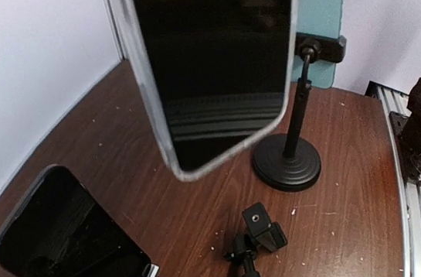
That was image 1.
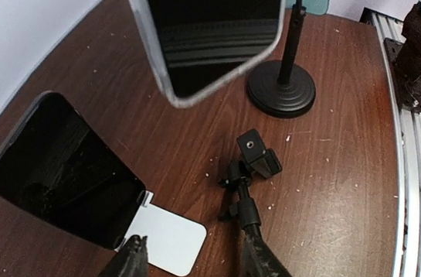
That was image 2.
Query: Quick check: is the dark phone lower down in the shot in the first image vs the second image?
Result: yes
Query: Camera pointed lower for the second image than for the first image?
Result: yes
